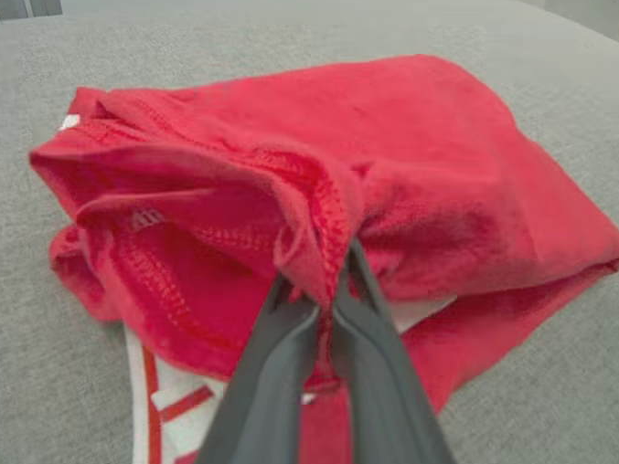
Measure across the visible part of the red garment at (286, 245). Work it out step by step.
Real size ≈ 22.7 cm
Edge pixels: (54, 268), (603, 215)
Size in pixels = sqrt((603 - 54)^2 + (268 - 215)^2) = 552 px
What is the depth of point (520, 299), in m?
0.186
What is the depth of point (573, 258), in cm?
17.8
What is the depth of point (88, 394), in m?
0.132
